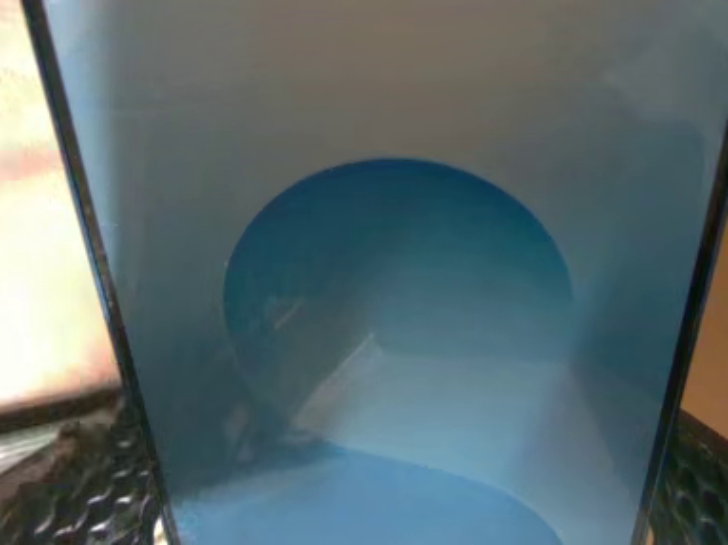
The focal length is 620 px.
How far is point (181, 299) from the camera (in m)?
0.077
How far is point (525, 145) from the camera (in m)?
0.069
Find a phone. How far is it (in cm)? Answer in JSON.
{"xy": [400, 82], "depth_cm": 6.6}
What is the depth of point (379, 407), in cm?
8.4
